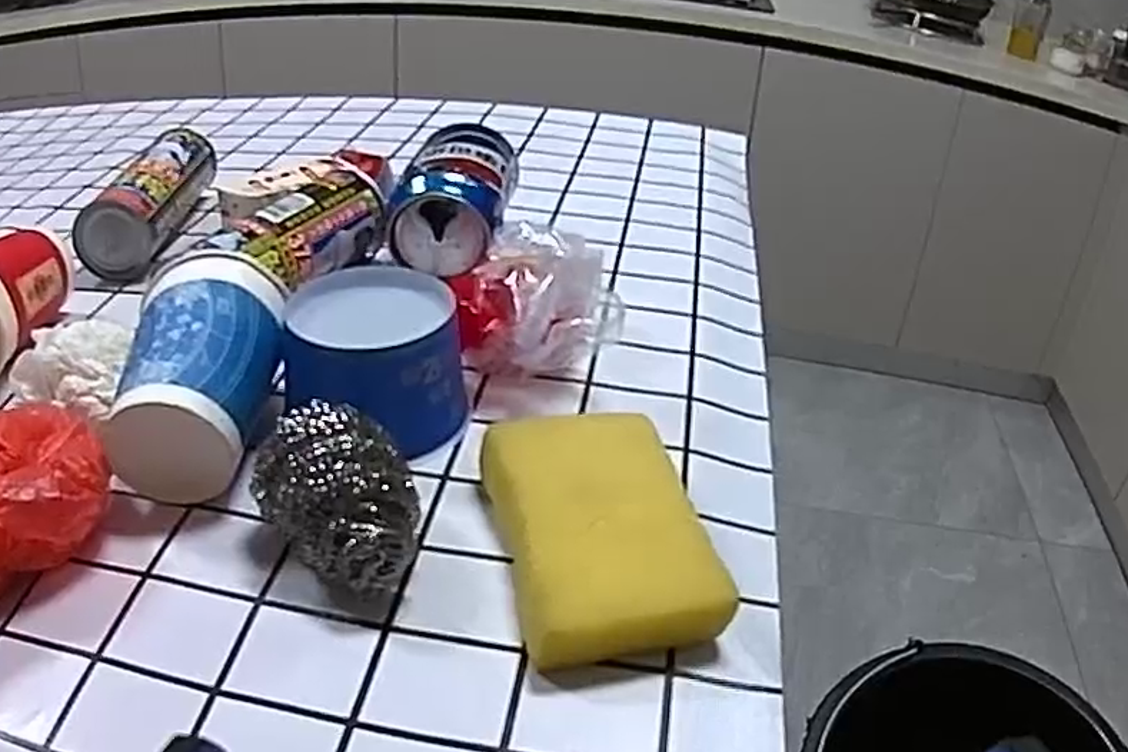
1. If the photo were rotated 180 degrees, would the steel scourer be to the left or right of the yellow sponge?
Right
2. If the steel scourer shifted slightly left in the frame, would the horizontal distance between the steel scourer and the yellow sponge shrink?
No
